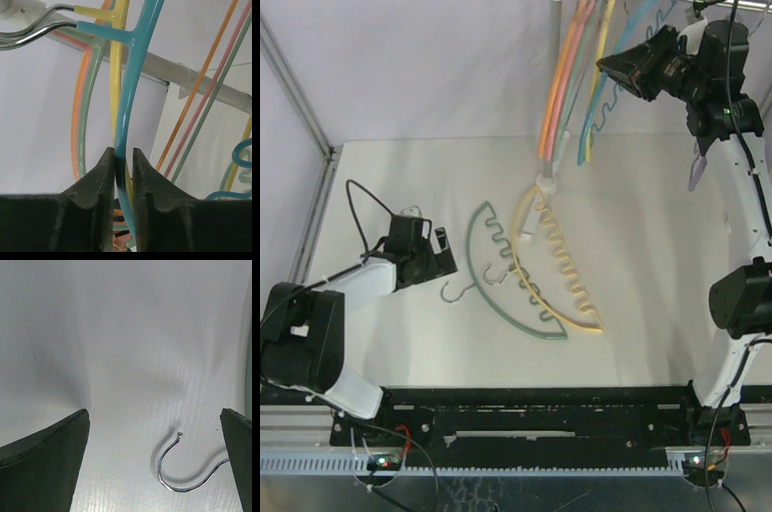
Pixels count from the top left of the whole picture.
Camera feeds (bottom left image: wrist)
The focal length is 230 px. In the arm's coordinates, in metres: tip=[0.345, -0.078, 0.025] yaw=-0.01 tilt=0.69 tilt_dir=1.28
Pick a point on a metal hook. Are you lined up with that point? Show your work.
Metal hook: pixel (160, 463)
Going straight down, the gripper lands at: (150, 406)
Offset right in the picture ~ 0.007 m
Offset up in the picture ~ -0.049 m
Picture right, in the arm's axes = (cos(yaw), sin(yaw)) = (cos(-0.01), sin(-0.01)) = (1.000, -0.010)
Picture up, in the arm's axes = (-sin(yaw), cos(yaw)) = (0.010, 1.000)
Move = offset right * picture right + offset up * picture up = 0.007 * (1.000, -0.010) + (-0.049) * (0.010, 1.000) = (0.007, -0.049) m
New position = tip + move = (0.345, -0.078) + (0.007, -0.049) = (0.352, -0.127) m
Distance to move = sqrt(0.007**2 + (-0.049)**2) = 0.049 m
Lined up (within 0.02 m)? 0.049 >= 0.02, so no
